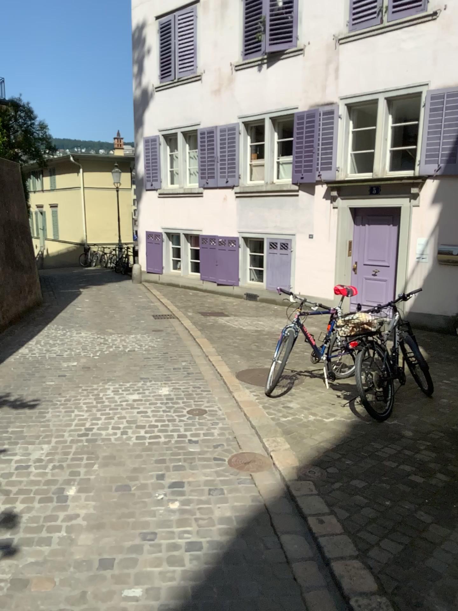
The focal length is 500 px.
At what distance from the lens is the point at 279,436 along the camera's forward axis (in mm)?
3801

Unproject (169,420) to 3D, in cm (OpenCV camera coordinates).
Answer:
(-49, 95, 412)

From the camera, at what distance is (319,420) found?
414 centimetres

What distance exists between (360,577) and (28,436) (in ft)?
8.46

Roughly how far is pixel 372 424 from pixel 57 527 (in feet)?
8.28

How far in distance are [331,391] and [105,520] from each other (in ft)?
9.21

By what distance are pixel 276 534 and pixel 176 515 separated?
0.55 meters

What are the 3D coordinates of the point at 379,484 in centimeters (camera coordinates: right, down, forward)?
(91, 110, 307)

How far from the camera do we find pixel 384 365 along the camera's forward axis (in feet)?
14.7

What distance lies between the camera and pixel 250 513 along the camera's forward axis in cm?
278

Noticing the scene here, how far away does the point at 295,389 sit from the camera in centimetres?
496

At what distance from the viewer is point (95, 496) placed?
9.50 feet

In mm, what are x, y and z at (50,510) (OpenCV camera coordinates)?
(-974, 1120, 2734)

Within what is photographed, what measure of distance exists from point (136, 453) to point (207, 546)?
1158 millimetres

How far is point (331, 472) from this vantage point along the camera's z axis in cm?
322

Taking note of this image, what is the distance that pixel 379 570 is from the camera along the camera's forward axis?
7.46 feet

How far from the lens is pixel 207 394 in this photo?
189 inches
